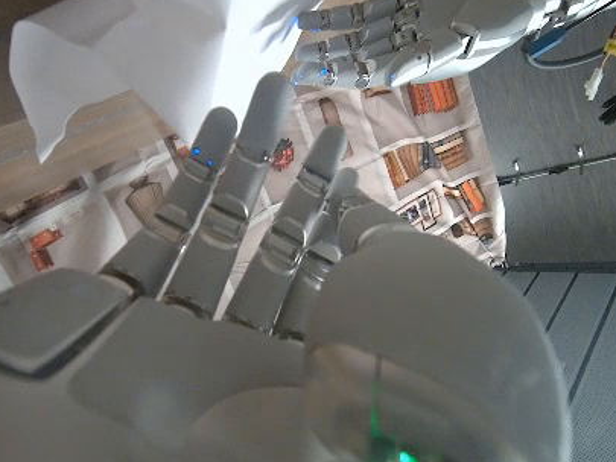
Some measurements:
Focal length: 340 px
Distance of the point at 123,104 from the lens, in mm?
369 mm
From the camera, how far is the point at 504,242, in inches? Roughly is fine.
50 in
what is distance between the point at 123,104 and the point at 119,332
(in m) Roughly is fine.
0.38 m
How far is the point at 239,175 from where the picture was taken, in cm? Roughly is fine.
12 cm
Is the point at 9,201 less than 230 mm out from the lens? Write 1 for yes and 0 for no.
0
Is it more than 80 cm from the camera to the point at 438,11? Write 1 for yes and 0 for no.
0
